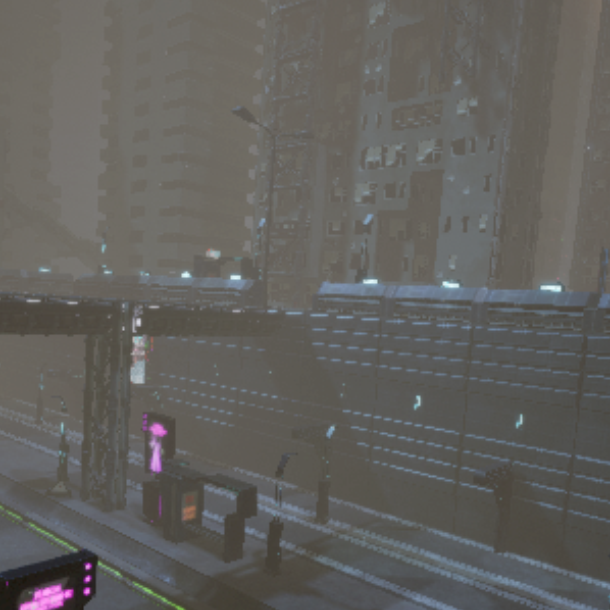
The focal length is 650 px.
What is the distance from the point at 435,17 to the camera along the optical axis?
57732mm

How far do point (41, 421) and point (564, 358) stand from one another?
45.2 metres

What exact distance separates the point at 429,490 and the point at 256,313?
15.7 metres

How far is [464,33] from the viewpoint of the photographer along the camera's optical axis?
5429 centimetres

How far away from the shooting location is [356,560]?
104ft

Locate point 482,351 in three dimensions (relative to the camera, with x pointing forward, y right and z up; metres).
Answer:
(36.22, 9.66, -2.80)

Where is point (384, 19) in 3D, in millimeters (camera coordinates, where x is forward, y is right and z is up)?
(59174, 6608, 23860)

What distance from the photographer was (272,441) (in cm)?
4573

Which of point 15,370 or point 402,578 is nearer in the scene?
point 402,578

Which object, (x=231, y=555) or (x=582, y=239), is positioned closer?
(x=231, y=555)

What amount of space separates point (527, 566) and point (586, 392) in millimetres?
9339

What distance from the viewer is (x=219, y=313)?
40.6m

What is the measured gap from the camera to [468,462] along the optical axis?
119ft

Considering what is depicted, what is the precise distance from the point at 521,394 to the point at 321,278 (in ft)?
97.9

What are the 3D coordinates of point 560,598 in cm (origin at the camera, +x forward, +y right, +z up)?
(2904, 1161, -1354)

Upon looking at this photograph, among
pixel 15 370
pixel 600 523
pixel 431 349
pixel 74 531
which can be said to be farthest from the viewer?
pixel 15 370

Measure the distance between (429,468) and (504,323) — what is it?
30.8 feet

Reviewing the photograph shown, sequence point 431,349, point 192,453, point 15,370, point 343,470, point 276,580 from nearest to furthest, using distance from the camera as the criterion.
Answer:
point 276,580, point 431,349, point 343,470, point 192,453, point 15,370

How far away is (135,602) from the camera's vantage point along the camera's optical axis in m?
27.3

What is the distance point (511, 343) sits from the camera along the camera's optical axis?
1387 inches

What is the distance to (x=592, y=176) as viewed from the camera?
7145 cm

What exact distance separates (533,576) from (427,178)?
36142mm
